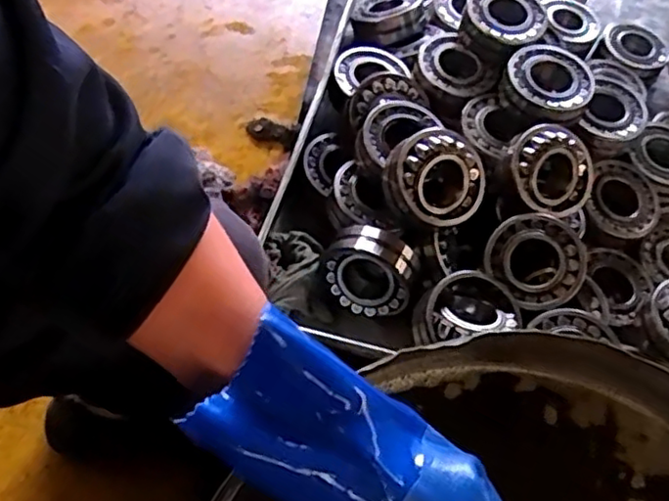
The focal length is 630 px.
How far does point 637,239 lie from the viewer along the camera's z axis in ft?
2.517

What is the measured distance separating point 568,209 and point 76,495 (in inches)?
25.39

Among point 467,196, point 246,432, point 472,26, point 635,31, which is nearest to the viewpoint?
point 246,432

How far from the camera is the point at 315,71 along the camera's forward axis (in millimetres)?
1064

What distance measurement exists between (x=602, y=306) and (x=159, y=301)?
538 mm

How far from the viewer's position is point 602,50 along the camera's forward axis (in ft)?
3.076

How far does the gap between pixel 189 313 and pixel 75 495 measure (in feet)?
1.663

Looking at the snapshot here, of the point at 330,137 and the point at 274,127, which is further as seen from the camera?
the point at 274,127

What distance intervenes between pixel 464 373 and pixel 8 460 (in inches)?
21.12

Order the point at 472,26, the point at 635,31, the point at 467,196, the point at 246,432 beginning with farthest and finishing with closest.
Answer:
1. the point at 635,31
2. the point at 472,26
3. the point at 467,196
4. the point at 246,432

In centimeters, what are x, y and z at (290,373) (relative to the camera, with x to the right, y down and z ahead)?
(-2.2, 6.1, 31.5)

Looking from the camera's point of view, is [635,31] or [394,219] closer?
[394,219]

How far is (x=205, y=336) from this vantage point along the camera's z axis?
0.332 meters

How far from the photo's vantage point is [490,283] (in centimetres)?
68.4

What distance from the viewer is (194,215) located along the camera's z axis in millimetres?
335

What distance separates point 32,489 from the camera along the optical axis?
72.0cm

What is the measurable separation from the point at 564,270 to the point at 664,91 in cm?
42.3

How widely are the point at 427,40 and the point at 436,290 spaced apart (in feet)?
1.159

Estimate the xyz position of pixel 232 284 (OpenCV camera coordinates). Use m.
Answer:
(-0.055, 0.018, 0.339)

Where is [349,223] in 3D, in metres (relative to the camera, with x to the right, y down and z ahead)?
(0.017, -0.030, 0.718)

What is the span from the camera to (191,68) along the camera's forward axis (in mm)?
1014

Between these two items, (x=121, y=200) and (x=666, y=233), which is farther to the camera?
(x=666, y=233)

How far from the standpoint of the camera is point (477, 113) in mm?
764
